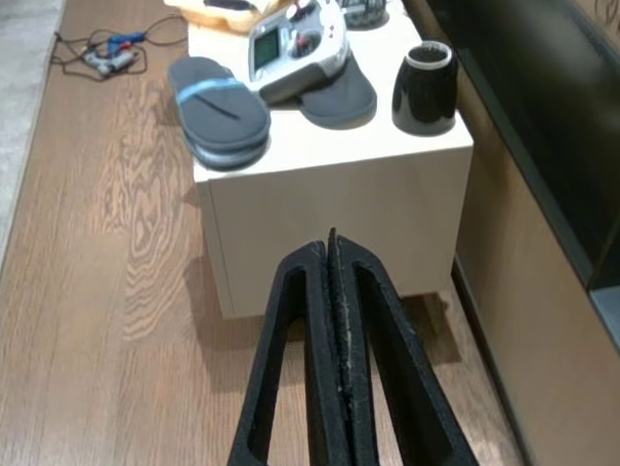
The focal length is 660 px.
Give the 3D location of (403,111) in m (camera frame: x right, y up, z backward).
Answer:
(0.121, 0.164, -0.920)

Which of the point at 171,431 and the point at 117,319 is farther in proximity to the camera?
the point at 117,319

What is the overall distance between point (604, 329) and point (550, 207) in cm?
17.2

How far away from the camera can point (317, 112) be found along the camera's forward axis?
3.054 ft

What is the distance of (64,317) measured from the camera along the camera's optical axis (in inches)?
47.60

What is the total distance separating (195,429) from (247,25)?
2.179 ft

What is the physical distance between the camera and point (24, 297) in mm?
1251

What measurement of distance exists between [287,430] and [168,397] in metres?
0.208

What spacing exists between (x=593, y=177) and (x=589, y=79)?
4.18 inches

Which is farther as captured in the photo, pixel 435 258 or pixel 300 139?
pixel 435 258

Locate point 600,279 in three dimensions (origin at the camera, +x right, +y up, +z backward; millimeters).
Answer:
(322, -52, -757)

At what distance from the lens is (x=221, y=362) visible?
3.706 ft

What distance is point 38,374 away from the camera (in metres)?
1.121

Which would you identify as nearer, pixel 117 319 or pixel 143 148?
pixel 117 319

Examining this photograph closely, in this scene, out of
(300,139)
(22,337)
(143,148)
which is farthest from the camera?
(143,148)

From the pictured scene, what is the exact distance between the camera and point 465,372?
110.9 centimetres

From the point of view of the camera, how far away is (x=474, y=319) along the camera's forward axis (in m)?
1.149

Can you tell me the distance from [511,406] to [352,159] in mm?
463

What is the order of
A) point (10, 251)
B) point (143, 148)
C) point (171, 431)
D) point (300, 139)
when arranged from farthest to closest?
1. point (143, 148)
2. point (10, 251)
3. point (171, 431)
4. point (300, 139)

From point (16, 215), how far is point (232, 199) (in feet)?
2.474

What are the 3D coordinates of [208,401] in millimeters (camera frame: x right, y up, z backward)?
(-173, -278, -1071)

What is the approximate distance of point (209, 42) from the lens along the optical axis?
111.4 centimetres

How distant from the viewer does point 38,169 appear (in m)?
1.532
